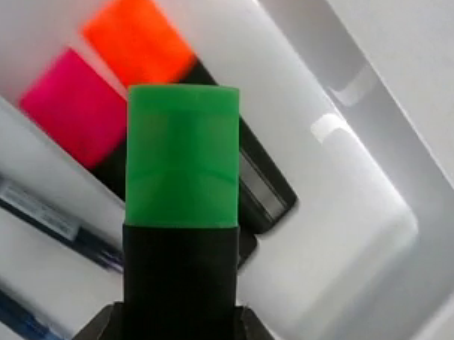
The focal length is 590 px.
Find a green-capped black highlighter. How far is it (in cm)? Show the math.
Position in the image: (182, 185)
Edges: (124, 299), (235, 300)
Size in pixels = √((235 - 124)² + (300 - 299)²) = 111 px
Physical size ≈ 2.6 cm
Depth = focal length · physical size / size in pixels = 590 · 2.6 / 111 = 13.8 cm
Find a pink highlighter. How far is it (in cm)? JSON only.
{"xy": [72, 103], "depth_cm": 19.2}
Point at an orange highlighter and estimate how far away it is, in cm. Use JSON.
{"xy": [160, 38], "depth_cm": 19.9}
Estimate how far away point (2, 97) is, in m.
0.195
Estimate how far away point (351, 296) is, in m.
0.273
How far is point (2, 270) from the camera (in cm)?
21.1
